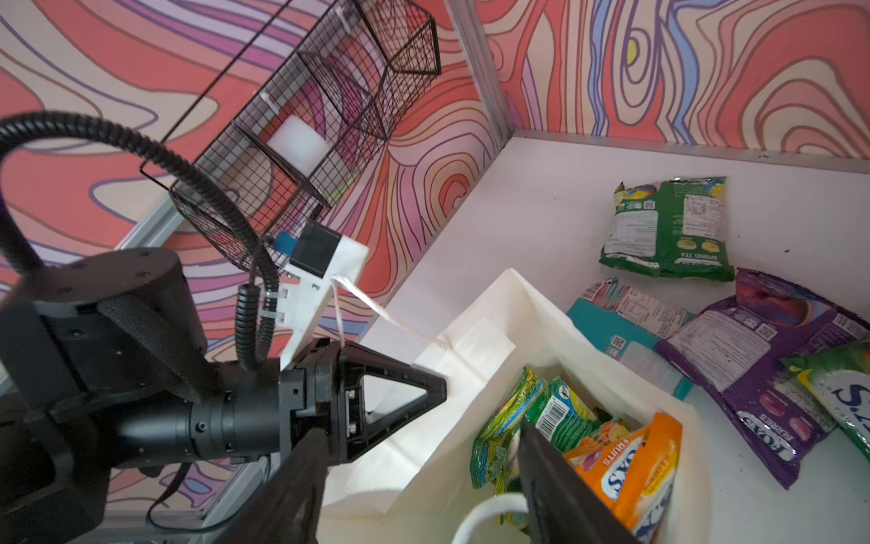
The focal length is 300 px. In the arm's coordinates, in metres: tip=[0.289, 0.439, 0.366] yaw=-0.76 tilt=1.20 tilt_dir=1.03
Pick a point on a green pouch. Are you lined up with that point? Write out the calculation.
Green pouch: pixel (666, 236)
Where the gripper would land, going straight down: (576, 512)
Gap right in the picture ≈ 0.193 m
Gap up in the picture ≈ 0.264 m
Picture right, in the arm's axes = (cos(yaw), sin(yaw)) = (cos(-0.76), sin(-0.76)) = (0.725, -0.689)
Picture up, in the arm's axes = (-sin(yaw), cos(yaw)) = (0.689, 0.725)
Move = gap right · picture right + gap up · picture up = 0.193 · (0.725, -0.689) + 0.264 · (0.689, 0.725) = (0.322, 0.058) m
Goal = tip + move = (0.289, 0.439) + (0.322, 0.058) = (0.611, 0.497) m
Distance to move = √(0.322² + 0.058²) = 0.327 m
Lined up (within 0.02 m)? 0.327 ≥ 0.02, so no
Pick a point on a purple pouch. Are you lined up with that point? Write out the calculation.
Purple pouch: pixel (768, 323)
Where the gripper would land, going straight down: (576, 512)
Gap right in the picture ≈ 0.219 m
Gap up in the picture ≈ 0.131 m
Picture right, in the arm's axes = (cos(yaw), sin(yaw)) = (cos(-0.76), sin(-0.76)) = (0.725, -0.689)
Picture up, in the arm's axes = (-sin(yaw), cos(yaw)) = (0.689, 0.725)
Move = gap right · picture right + gap up · picture up = 0.219 · (0.725, -0.689) + 0.131 · (0.689, 0.725) = (0.249, -0.056) m
Goal = tip + move = (0.289, 0.439) + (0.249, -0.056) = (0.538, 0.383) m
Distance to move = √(0.249² + (-0.056)²) = 0.255 m
Lined up (within 0.02 m)? 0.255 ≥ 0.02, so no
